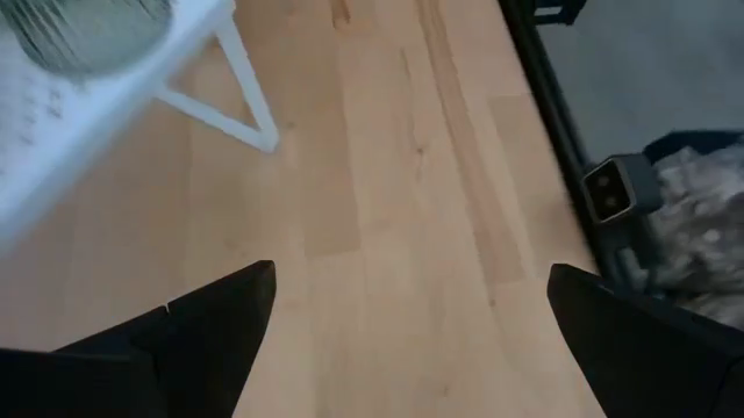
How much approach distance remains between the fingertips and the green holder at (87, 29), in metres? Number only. 0.082
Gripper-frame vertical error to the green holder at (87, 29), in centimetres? 7.5 up
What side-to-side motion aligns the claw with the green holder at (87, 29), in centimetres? 13.5 left
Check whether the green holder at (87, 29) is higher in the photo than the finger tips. yes
